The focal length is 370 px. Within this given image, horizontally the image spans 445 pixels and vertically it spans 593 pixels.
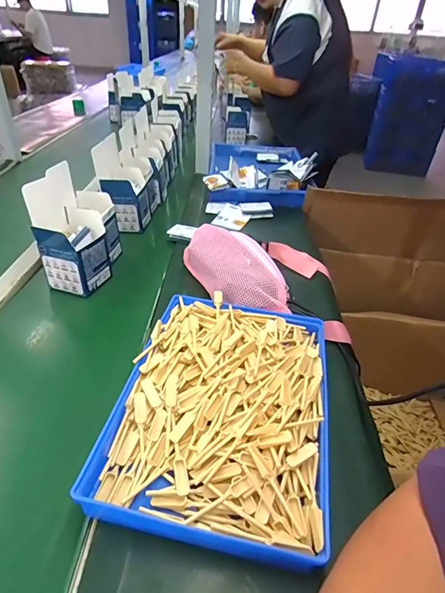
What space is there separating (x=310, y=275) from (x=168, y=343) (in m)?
0.34

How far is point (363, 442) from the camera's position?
439 mm

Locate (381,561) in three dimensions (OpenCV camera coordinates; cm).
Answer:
(11.9, 19.9, 27.9)

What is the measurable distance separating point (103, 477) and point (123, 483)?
0.85 inches

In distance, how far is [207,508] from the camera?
35.5 cm

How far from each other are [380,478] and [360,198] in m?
0.68

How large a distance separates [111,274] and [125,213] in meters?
0.20

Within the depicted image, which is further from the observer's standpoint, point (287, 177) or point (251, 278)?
point (287, 177)

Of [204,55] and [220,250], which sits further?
[204,55]

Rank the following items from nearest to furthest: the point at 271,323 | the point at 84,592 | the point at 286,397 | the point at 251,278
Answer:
1. the point at 84,592
2. the point at 286,397
3. the point at 271,323
4. the point at 251,278

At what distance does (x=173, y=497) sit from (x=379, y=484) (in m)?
0.23

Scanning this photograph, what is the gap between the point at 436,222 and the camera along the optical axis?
0.93m

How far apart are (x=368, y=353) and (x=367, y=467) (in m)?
0.59

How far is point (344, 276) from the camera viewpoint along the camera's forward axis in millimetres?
1080

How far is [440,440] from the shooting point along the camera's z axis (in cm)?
92.0

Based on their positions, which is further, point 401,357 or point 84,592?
point 401,357

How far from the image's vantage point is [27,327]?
1.14 meters

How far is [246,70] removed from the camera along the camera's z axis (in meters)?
1.35

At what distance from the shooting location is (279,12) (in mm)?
1269

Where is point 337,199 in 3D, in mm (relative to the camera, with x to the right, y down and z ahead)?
(280, -238, 910)

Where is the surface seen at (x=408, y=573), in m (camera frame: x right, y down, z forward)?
(0.135, 0.203, 0.271)

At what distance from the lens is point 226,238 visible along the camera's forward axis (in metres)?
0.69

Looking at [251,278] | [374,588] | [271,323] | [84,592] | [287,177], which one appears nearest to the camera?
[374,588]
